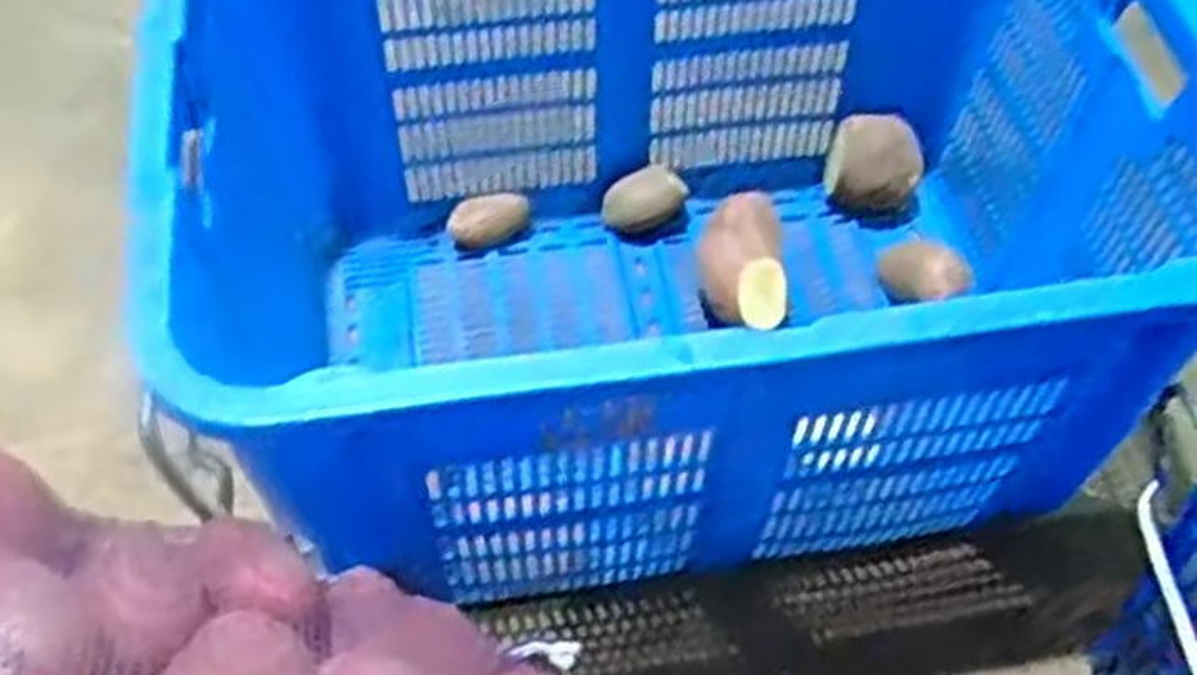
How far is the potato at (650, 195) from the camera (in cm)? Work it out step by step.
Opposite edges: (602, 221), (683, 180)
Real size ≈ 8.5 cm
Size in pixels = sqrt((683 - 602)^2 + (221 - 180)^2) = 91 px
Focal length ≈ 1240 px
Distance = focal length * real size / size in pixels = 1240 * 8.5 / 91 = 115.8 cm
